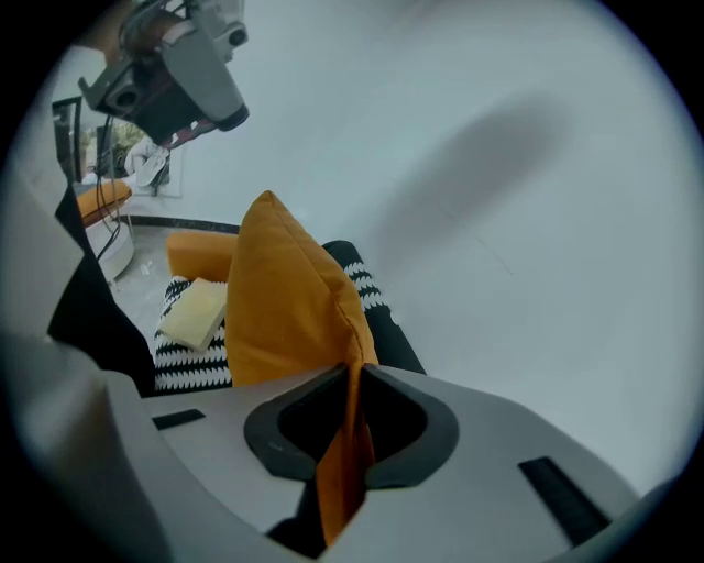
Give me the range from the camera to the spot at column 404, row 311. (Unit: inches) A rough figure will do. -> Roughly 18 in.
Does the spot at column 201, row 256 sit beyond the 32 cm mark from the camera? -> Yes.
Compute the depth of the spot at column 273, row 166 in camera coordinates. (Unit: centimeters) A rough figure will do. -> Roughly 95 cm.
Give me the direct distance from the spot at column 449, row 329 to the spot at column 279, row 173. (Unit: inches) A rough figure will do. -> Roughly 52 in.
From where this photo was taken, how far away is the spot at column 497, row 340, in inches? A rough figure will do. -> Roughly 10 in.
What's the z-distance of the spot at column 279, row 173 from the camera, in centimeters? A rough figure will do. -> Roughly 99 cm.
